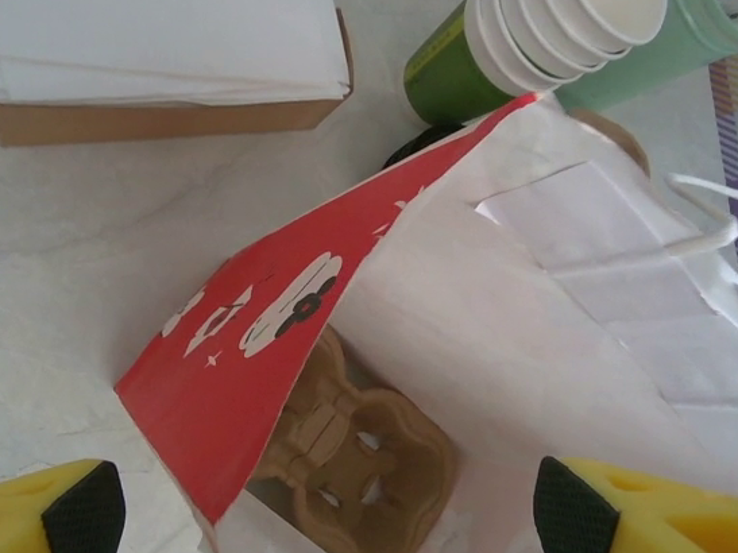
<question>In the image seen by the wrist camera, must the arm shift upward or downward to aim at the lidless green cup at (447,88)?</question>
<answer>up</answer>
<question>Is the brown cup carrier on the left or right of the gripper as seen in the photo?</question>
<answer>right</answer>
<question>Where is the paper bag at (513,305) left-right relative to the gripper fingers, and how far?</question>
<answer>right 7 centimeters</answer>
